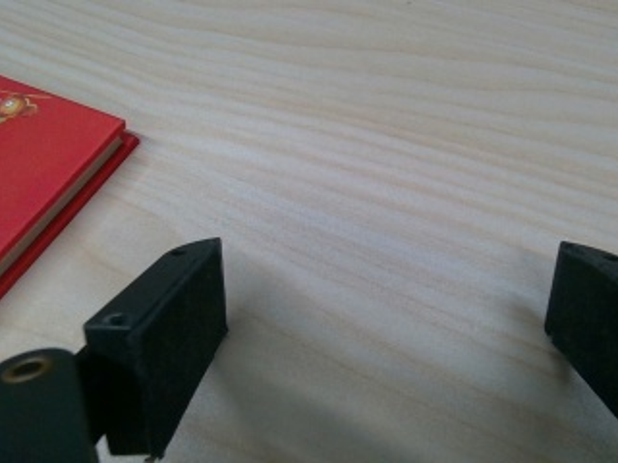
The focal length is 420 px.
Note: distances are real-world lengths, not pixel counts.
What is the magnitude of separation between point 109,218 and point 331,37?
0.328 feet

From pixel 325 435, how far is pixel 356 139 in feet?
0.28

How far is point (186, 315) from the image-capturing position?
0.243ft

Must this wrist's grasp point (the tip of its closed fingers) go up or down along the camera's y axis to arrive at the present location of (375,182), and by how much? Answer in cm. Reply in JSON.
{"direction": "up", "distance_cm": 2.3}

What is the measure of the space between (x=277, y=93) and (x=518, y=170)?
0.08m

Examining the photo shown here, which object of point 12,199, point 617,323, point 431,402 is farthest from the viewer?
point 12,199

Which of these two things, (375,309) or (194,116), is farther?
(194,116)

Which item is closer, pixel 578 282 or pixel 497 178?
pixel 578 282

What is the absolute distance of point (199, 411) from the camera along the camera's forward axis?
0.10 m

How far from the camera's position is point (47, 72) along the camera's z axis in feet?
0.51

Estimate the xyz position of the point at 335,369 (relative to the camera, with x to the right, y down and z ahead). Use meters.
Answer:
(0.006, 0.032, 0.097)

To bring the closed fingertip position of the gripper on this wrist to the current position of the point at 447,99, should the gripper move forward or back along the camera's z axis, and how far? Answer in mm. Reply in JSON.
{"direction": "forward", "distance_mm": 26}

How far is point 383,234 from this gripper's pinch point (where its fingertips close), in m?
0.008

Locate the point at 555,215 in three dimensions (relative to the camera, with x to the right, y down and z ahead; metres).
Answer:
(0.070, -0.005, 0.113)

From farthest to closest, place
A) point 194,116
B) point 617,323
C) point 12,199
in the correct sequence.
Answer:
point 194,116 > point 12,199 > point 617,323

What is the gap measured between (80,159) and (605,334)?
5.10 inches

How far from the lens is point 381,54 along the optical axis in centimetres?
14.9

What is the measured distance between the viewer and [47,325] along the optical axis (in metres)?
0.11

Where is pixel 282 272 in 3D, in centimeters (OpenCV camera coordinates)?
(-0.7, 1.1, 11.0)

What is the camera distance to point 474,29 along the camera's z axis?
6.04 inches

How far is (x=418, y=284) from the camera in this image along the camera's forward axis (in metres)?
0.11

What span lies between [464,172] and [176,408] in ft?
0.32

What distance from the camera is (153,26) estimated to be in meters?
0.17

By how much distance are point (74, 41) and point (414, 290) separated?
0.15m

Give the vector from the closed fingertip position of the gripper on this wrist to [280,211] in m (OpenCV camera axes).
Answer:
(-0.026, -0.014, 0.008)

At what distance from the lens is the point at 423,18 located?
0.16 m

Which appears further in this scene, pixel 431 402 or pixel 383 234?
pixel 383 234
